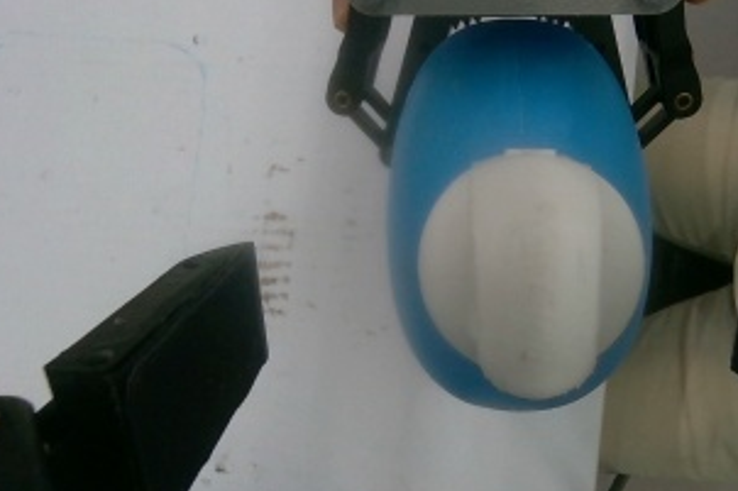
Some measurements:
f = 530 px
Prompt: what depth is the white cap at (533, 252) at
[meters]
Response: Roughly 0.08 m

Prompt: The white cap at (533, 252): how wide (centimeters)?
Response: Roughly 4 cm

